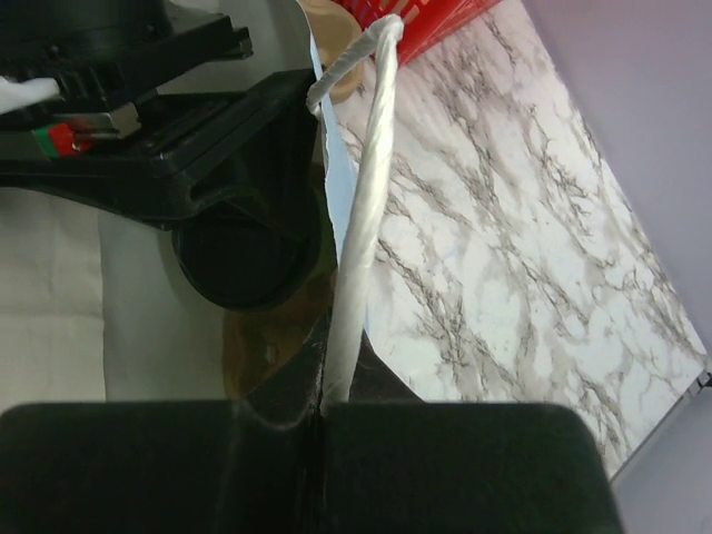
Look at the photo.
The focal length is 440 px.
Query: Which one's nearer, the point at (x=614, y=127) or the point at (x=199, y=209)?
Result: point at (x=199, y=209)
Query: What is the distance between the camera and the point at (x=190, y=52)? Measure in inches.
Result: 5.4
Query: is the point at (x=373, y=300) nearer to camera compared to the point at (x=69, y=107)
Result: No.
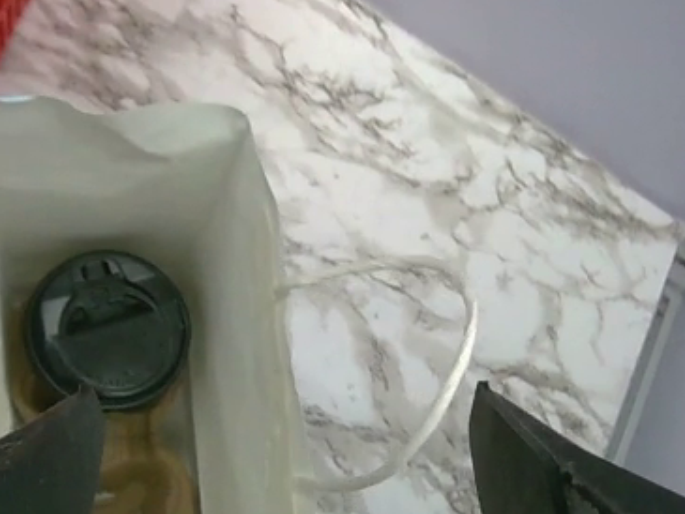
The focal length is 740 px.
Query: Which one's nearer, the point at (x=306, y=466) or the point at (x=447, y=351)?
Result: point at (x=306, y=466)
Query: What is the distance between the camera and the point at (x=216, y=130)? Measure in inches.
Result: 12.3
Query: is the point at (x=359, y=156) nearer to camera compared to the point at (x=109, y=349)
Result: No.
